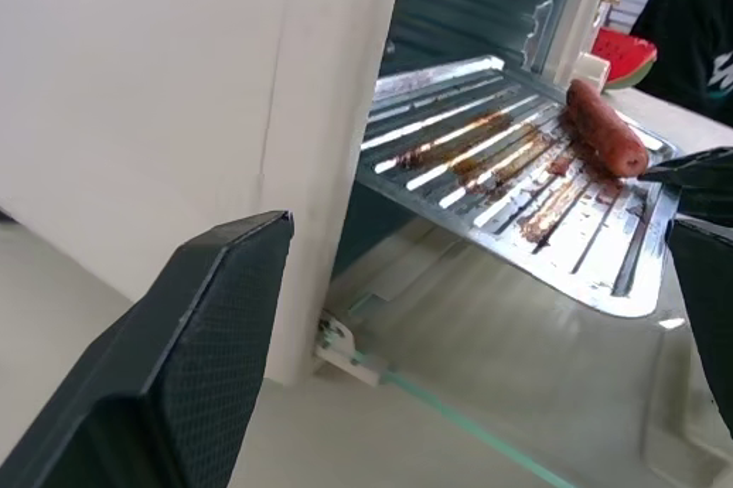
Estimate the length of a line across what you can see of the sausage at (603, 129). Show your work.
Real span ≈ 2.3 cm
Opposite edges: (588, 143), (618, 117)
Span in the image = √((618 − 588)² + (143 − 117)²) = 40 px
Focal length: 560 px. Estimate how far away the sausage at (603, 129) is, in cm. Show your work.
Distance from the camera = focal length × real span / span in the image = 560 × 2.3 / 40 = 32.2 cm
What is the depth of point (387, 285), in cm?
26.2
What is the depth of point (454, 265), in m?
0.295
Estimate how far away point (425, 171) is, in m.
0.233
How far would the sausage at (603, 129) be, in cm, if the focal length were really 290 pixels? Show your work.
Distance from the camera = focal length × real span / span in the image = 290 × 2.3 / 40 = 16.7 cm
